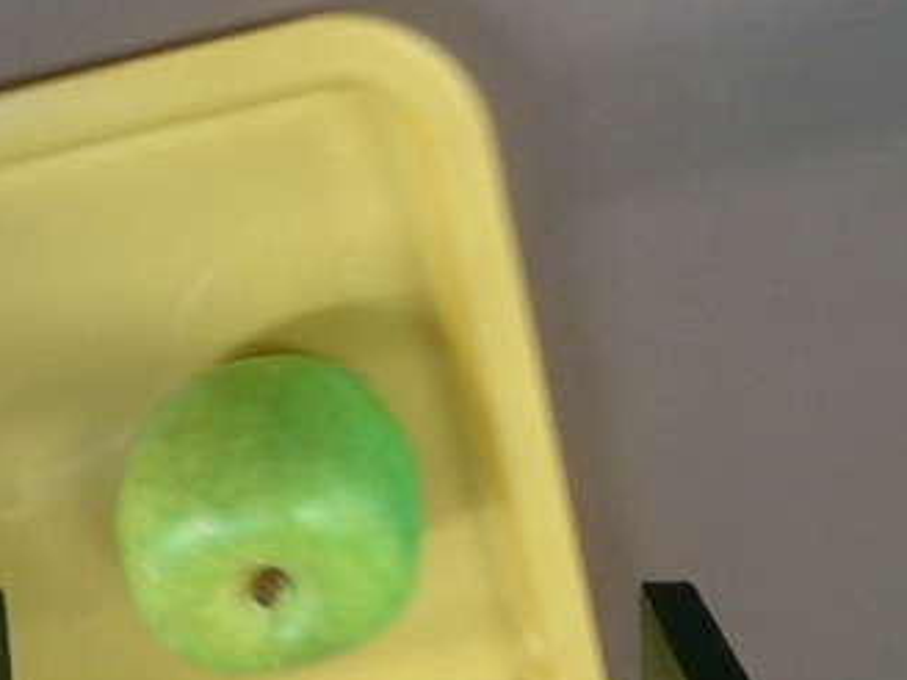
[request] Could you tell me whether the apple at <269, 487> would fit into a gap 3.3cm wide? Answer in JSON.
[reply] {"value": false}
